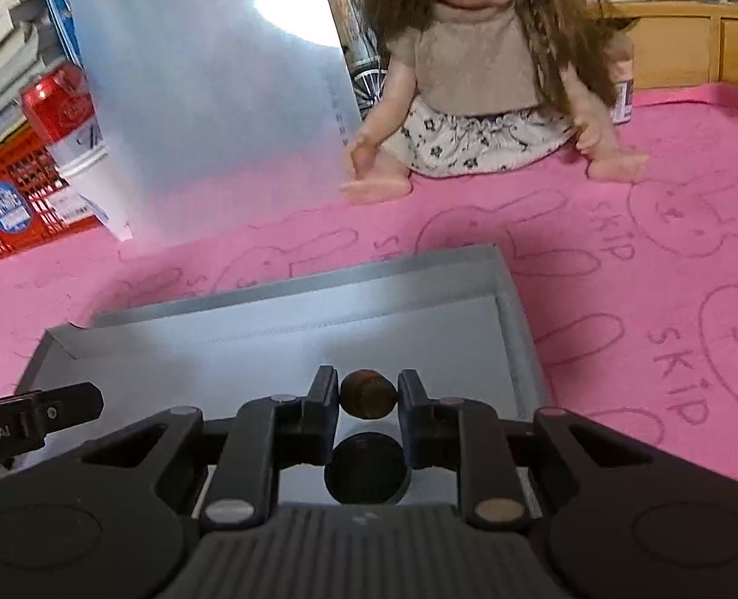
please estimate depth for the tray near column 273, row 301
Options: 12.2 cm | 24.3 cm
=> 24.3 cm
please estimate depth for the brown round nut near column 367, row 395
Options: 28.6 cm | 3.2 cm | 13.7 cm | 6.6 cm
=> 13.7 cm
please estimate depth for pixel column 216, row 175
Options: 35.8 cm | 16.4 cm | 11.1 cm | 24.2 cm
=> 35.8 cm
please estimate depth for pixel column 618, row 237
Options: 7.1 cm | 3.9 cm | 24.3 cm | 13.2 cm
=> 24.3 cm
